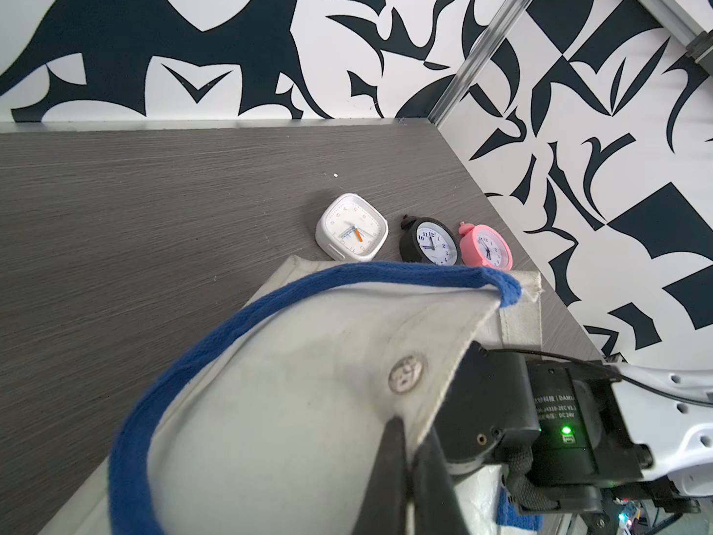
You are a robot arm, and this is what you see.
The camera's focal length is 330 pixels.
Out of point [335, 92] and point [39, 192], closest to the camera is point [39, 192].
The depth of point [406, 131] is 75.4 centimeters.
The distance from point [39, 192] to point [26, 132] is 8.6 centimeters.
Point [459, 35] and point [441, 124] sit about 22.8 centimeters from each other.
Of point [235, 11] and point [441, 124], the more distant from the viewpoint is point [441, 124].
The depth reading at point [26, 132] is 40.5 centimeters.
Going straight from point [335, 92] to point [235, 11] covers 22.6 centimeters.
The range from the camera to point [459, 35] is 67.8 centimeters.
